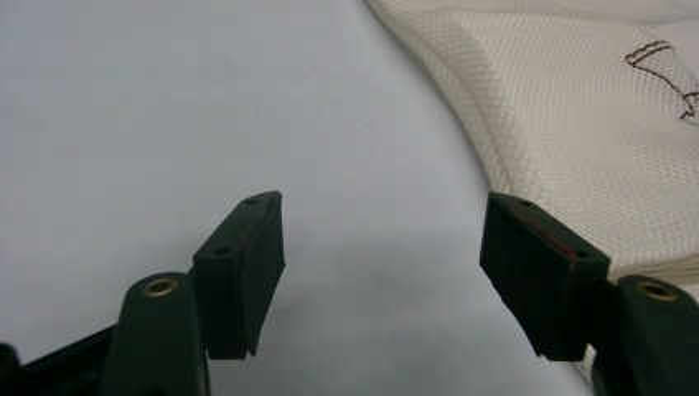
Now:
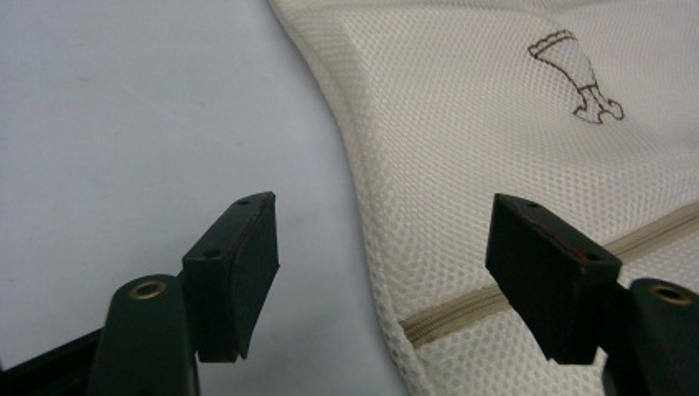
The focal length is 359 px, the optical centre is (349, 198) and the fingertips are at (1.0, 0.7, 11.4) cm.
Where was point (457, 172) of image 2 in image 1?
[578, 161]
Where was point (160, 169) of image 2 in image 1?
[300, 139]
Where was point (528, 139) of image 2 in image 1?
[641, 137]
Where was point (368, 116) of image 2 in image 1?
[503, 108]
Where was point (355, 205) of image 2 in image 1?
[483, 184]
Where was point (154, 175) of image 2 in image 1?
[295, 144]
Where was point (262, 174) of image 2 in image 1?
[392, 151]
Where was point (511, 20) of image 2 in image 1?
[609, 30]
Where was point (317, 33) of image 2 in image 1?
[435, 30]
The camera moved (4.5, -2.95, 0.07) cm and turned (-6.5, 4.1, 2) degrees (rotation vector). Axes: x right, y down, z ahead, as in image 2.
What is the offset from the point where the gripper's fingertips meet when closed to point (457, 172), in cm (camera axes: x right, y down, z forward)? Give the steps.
Same point in image 1: (578, 161)
Lens distortion: small
Corrected for the turn = (578, 161) rotated by (6.5, -4.1, -2) degrees = (545, 114)
Disparity in x = 545 − 457 = 88 px
Pixels from centre = 545 − 349 = 196 px
Depth = (focal length × move right − pixels from centre × move ahead) / disparity = (359 × 4.5 − 196 × 0.07) / 88 = (1615.5 − 13.72) / 88 = 1601.78 / 88 = 18.2 cm
Right of the camera = (x − centre x) × depth / focal length = (457 − 349) × 18.2 / 359 = 5.5 cm
Down from the camera = (y − centre y) × depth / focal length = (172 − 198) × 18.2 / 359 = -1.3 cm
Offset = (right, down, depth) − fingertips = (5.5, -1.3, 18.2) − (1.0, 0.7, 11.4) = (4.5, -2.0, 6.8) cm
Would the fingertips close on that exact spot? no
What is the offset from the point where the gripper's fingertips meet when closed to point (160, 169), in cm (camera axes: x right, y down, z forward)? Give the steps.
Same point in image 1: (300, 139)
Lens distortion: small
Corrected for the turn = (300, 139) rotated by (6.5, -4.1, -2) degrees = (269, 97)
Disparity in x = 269 − 160 = 109 px
Pixels from centre = 269 − 349 = -80 px
Depth = (focal length × move right − pixels from centre × move ahead) / disparity = (359 × 4.5 − (-80) × 0.07) / 109 = (1615.5 − (-5.6)) / 109 = 1621.1 / 109 = 14.9 cm
Right of the camera = (x − centre x) × depth / focal length = (160 − 349) × 14.9 / 359 = -7.8 cm
Down from the camera = (y − centre y) × depth / focal length = (169 − 198) × 14.9 / 359 = -1.2 cm
Offset = (right, down, depth) − fingertips = (-7.8, -1.2, 14.9) − (1.0, 0.7, 11.4) = (-8.8, -1.9, 3.5) cm
Would the fingertips close on that exact spot? no
